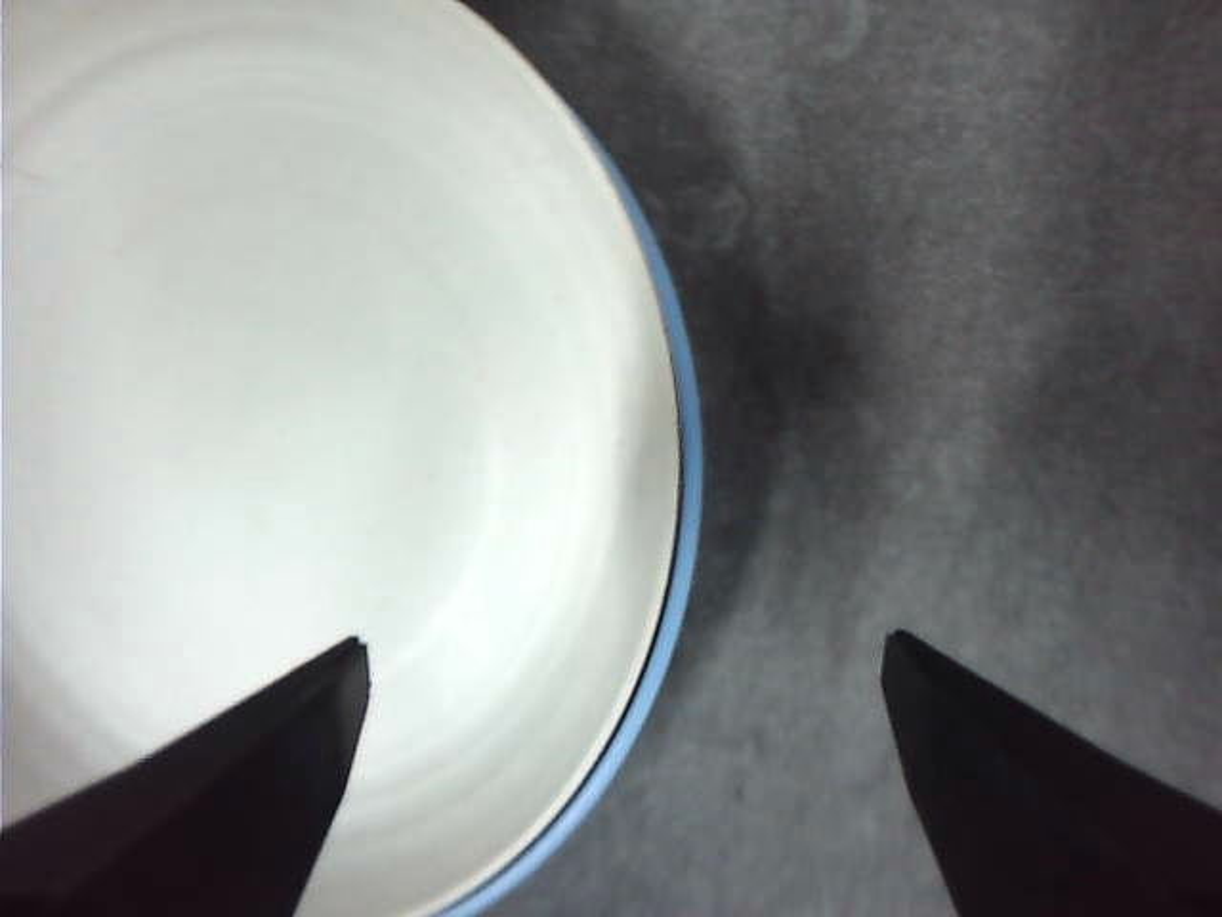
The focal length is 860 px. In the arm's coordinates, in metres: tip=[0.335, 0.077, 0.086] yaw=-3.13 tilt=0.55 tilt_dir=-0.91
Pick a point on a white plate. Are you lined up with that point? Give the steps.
White plate: pixel (325, 383)
Going straight down, the gripper lands at: (724, 616)
Error right in the picture ≈ -0.088 m
Error up in the picture ≈ 0.049 m
Picture right, in the arm's axes = (cos(yaw), sin(yaw)) = (cos(-3.13), sin(-3.13)) = (-1.000, -0.012)
Picture up, in the arm's axes = (-sin(yaw), cos(yaw)) = (0.012, -1.000)
Move = error right · picture right + error up · picture up = -0.088 · (-1.000, -0.012) + 0.049 · (0.012, -1.000) = (0.089, -0.048) m
New position = tip + move = (0.335, 0.077) + (0.089, -0.048) = (0.424, 0.029) m
Length of the move = √(0.089² + (-0.048)²) = 0.101 m
Lined up (within 0.02 m)? 0.101 ≥ 0.02, so no
